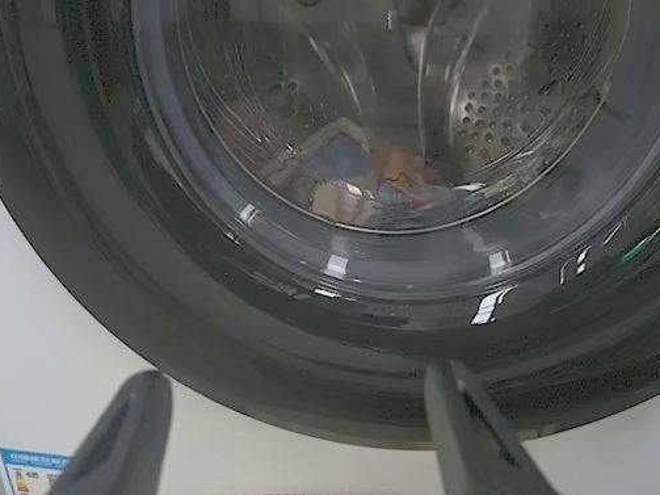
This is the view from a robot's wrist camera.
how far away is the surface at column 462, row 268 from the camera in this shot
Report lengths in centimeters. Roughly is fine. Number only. 39
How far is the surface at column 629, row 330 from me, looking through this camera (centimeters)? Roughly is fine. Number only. 35
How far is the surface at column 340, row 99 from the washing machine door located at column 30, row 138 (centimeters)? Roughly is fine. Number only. 17
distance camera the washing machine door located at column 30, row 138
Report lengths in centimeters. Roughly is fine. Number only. 32
